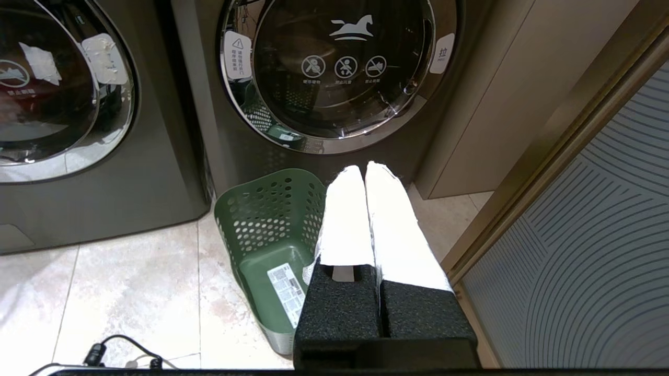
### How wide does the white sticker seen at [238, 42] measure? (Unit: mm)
51 mm

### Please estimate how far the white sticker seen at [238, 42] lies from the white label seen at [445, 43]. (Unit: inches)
17.7 in

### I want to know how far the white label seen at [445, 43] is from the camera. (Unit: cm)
75.0 cm

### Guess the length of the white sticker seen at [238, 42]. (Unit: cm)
9.1 cm

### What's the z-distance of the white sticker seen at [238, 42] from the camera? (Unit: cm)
64.5 cm

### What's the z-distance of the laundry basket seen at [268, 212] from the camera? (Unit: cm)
93.4 cm

